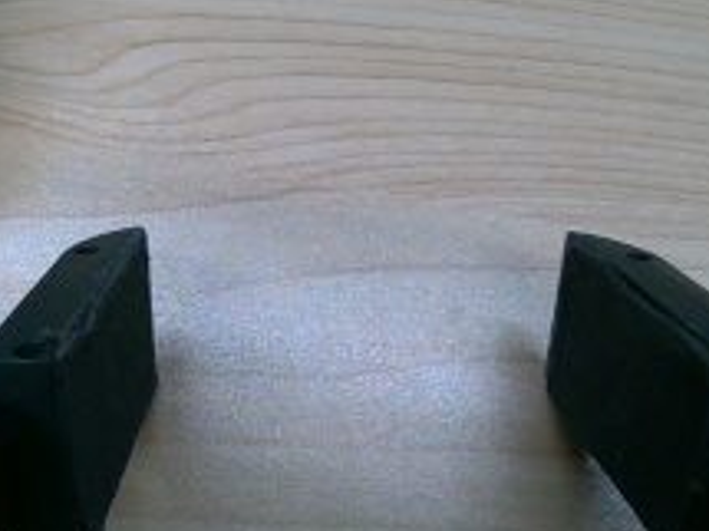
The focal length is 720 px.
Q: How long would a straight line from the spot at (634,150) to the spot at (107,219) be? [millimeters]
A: Looks like 93 mm.
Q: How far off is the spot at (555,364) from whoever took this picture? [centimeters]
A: Looks like 10.6 cm.
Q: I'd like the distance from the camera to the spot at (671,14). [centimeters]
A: The depth is 14.9 cm.
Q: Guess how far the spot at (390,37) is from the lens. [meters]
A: Looks like 0.141 m.
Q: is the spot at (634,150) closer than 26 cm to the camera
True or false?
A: true
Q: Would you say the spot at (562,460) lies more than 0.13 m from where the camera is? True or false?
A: false
